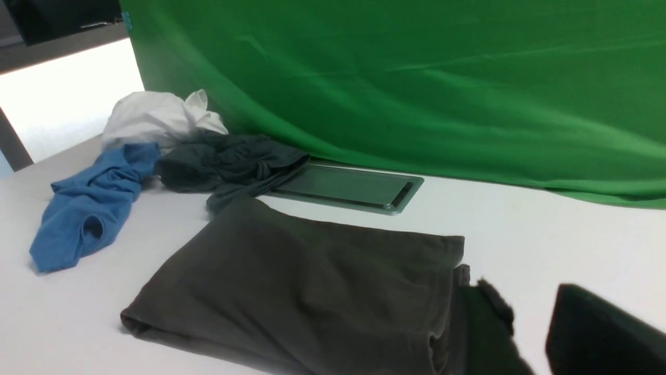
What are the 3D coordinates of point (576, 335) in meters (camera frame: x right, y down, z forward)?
(0.053, 0.031, 0.103)

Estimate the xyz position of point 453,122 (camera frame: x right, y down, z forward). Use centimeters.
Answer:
(17.7, -10.2, 68.3)

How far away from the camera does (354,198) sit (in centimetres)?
68.1

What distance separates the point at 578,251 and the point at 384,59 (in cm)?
36.2

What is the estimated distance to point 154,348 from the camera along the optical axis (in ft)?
1.574

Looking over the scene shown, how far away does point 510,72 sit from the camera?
0.613m

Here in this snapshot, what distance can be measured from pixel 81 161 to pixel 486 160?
722 millimetres

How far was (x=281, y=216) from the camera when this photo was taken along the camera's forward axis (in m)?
0.610

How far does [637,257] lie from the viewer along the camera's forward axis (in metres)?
0.518

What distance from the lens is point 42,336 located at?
514 mm

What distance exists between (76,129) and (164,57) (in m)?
0.518

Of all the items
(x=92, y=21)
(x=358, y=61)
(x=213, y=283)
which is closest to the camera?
(x=213, y=283)

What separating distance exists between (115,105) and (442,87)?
58.2cm

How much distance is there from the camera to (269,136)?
33.49 inches

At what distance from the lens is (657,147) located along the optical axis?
0.576 metres

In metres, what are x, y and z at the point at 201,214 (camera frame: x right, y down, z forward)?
(-0.189, 0.031, 0.689)

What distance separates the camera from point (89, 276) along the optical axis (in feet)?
1.949

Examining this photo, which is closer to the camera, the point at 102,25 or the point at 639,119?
the point at 639,119

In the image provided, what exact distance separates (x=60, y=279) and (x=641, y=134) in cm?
74.0

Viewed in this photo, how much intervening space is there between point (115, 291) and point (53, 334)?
7.7 cm

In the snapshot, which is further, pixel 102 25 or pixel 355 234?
pixel 102 25

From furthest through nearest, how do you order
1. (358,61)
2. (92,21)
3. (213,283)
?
(92,21) → (358,61) → (213,283)

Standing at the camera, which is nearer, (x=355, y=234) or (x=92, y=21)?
(x=355, y=234)
